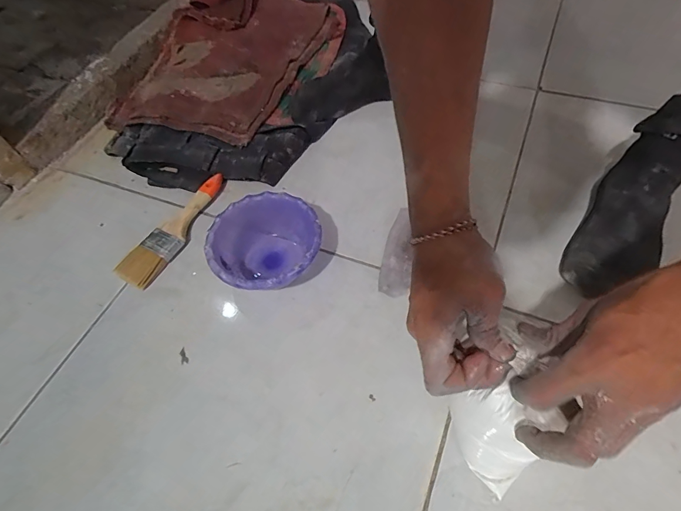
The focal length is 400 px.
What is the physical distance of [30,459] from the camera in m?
0.38

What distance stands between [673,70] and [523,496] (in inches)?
56.86

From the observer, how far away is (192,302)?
0.47 metres

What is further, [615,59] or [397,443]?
[615,59]

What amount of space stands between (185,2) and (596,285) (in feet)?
2.91

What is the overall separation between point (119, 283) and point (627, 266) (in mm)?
578

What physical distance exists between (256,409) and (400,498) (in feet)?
0.51

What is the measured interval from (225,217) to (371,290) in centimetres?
19.3

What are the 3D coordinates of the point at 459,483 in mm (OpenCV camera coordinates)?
(104, 198, 345)

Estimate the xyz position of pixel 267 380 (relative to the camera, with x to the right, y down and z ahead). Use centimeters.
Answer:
(-7.5, 13.0, 41.0)

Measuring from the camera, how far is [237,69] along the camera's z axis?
2.240 ft

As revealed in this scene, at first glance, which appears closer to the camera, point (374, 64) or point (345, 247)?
point (345, 247)

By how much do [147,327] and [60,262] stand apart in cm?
16.9

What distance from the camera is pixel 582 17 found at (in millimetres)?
1287

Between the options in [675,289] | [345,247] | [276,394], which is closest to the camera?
[675,289]

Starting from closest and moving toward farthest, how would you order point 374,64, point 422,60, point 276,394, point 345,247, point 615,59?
point 422,60 → point 276,394 → point 345,247 → point 374,64 → point 615,59

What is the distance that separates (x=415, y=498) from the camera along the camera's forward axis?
1.121 ft

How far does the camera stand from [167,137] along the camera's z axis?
589 millimetres

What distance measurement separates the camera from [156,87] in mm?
672

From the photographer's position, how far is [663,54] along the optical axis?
121.7 centimetres

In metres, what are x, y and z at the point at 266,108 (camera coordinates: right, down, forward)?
(-0.116, -0.231, 0.623)

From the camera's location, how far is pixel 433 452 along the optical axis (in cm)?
35.9

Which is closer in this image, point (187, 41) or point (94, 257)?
point (94, 257)
